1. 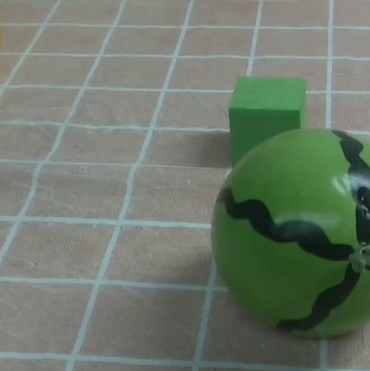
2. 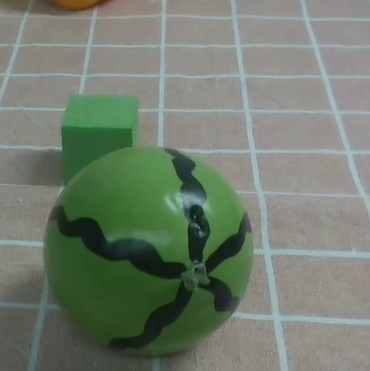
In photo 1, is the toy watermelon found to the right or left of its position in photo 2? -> Right.
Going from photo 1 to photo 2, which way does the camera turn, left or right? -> Right.
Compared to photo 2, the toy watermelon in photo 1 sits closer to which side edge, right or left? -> Right.
